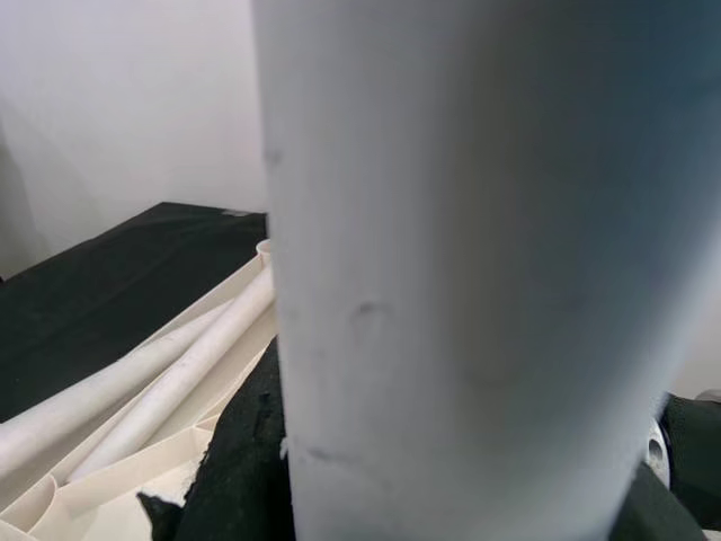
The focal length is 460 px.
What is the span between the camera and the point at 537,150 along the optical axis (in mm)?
47

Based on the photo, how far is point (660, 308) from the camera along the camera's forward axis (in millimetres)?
57

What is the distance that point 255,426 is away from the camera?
0.072 meters

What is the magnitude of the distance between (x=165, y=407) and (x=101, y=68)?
666 millimetres

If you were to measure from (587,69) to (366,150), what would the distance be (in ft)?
0.078

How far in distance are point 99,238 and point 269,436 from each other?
82.0 centimetres

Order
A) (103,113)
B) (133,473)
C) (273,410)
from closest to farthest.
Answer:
(273,410) < (133,473) < (103,113)

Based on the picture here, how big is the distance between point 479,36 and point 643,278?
34 millimetres

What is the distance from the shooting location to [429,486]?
6.1 centimetres

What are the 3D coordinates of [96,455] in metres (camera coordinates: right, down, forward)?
(-0.205, 0.141, 0.349)

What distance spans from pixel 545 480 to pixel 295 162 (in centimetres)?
5.3

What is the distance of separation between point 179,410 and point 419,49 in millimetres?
413

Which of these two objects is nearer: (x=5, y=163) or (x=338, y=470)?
(x=338, y=470)

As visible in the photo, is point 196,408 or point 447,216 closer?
point 447,216

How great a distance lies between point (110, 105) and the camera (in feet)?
2.639

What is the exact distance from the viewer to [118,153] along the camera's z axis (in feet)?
2.780

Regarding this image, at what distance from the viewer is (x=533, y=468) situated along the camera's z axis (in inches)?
2.39

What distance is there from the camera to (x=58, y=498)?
12.47 inches

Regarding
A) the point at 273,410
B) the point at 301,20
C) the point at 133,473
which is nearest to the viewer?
the point at 301,20

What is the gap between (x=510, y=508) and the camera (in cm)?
6.2

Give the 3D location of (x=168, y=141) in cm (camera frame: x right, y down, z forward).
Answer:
(-35.0, -23.3, 81.7)

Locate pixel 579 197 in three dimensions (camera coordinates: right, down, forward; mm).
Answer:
(23, -8, 49)

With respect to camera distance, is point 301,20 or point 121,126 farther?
point 121,126
